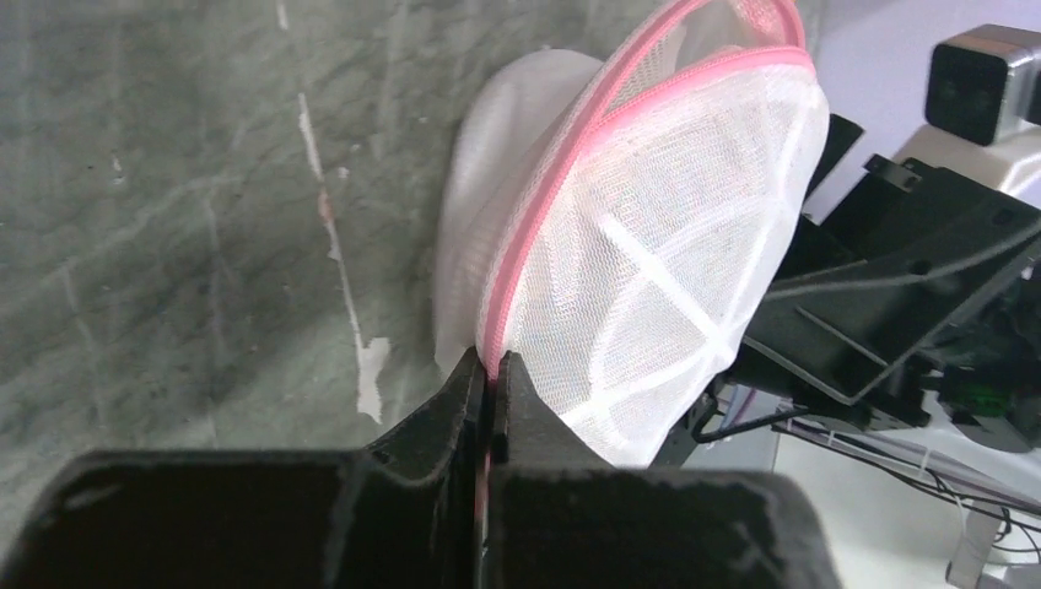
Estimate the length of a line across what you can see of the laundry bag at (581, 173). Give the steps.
Physical size ≈ 11.5 cm
Edge pixels: (467, 118), (776, 268)
Size in the image = √((776 - 467)² + (268 - 118)²) = 343 px
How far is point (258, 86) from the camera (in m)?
0.140
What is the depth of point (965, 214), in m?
0.212
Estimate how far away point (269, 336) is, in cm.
15.7
